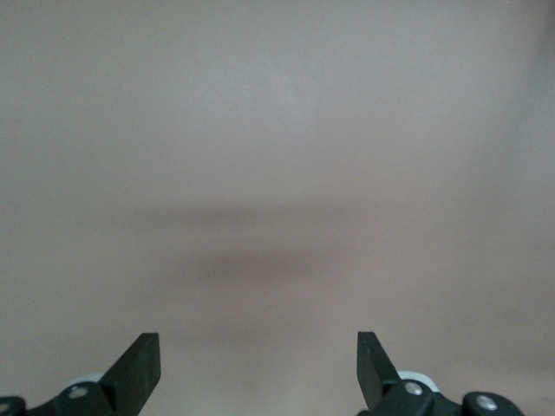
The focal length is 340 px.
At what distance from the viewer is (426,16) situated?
50.6 cm

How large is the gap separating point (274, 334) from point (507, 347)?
458 millimetres

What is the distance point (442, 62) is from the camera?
0.523 m

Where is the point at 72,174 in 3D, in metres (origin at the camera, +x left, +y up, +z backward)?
(0.327, 0.058, -0.524)

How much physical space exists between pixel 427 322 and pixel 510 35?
1.644 ft

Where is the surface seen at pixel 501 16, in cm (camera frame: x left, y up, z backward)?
(-34.1, 30.0, -51.3)

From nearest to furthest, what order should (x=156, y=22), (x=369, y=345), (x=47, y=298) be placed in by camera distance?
(x=369, y=345), (x=156, y=22), (x=47, y=298)

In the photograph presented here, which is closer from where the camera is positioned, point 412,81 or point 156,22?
point 156,22

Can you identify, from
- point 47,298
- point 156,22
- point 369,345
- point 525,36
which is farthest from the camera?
point 47,298

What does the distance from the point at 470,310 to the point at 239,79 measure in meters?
0.583

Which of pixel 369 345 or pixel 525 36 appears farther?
pixel 525 36

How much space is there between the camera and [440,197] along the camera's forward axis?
1.882 feet

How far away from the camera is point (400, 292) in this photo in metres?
0.608

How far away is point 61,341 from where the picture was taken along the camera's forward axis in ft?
1.920

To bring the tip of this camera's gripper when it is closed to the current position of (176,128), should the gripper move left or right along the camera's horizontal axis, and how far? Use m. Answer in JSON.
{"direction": "left", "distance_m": 0.151}

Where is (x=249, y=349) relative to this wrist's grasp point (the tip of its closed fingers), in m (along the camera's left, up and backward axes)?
(0.046, -0.191, -0.451)

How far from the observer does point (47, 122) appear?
504 millimetres

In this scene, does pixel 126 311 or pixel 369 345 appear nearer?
pixel 369 345

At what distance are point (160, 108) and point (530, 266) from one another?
701mm

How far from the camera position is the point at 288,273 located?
0.588 m

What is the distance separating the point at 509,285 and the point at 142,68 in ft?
2.403

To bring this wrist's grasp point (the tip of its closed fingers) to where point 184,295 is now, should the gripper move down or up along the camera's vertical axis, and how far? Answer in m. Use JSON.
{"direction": "down", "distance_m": 0.084}

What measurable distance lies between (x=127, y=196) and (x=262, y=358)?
375mm

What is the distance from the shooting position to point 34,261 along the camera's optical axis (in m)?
0.550

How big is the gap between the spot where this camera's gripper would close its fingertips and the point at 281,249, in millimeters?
413

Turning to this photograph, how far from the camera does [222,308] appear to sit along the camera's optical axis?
0.593m

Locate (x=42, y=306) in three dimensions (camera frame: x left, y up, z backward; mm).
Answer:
(407, -162, -568)
